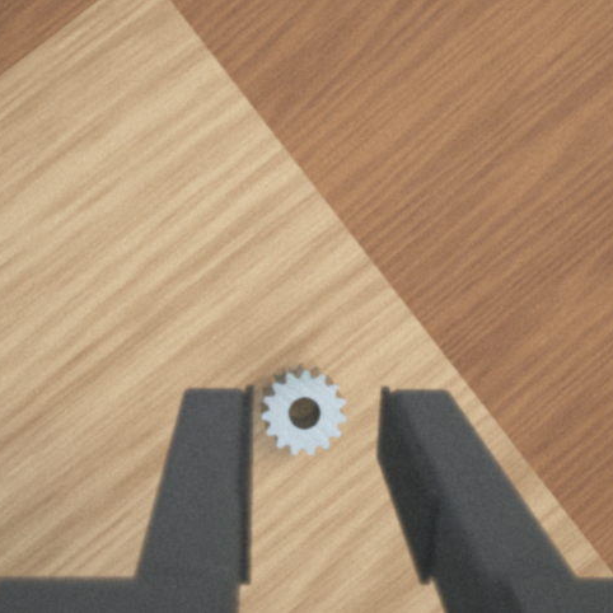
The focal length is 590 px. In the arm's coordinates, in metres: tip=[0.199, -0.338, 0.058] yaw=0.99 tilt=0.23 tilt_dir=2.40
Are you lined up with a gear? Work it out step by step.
Gear: at (309, 424)
Where the gripper would land: (271, 329)
Error right in the image ~ 0.013 m
Error up in the image ~ -0.031 m
Image right, in the arm's axes = (cos(yaw), sin(yaw)) = (cos(0.99), sin(0.99)) = (0.549, 0.836)
Image up, in the arm's axes = (-sin(yaw), cos(yaw)) = (-0.836, 0.549)
Move = error right * image right + error up * image up = 0.013 * (0.549, 0.836) + (-0.031) * (-0.836, 0.549) = (0.033, -0.006) m
New position = tip + move = (0.199, -0.338) + (0.033, -0.006) = (0.232, -0.344) m
Length of the move = sqrt(0.033**2 + (-0.006)**2) = 0.034 m
Lined up (within 0.02 m)? 0.034 >= 0.02, so no
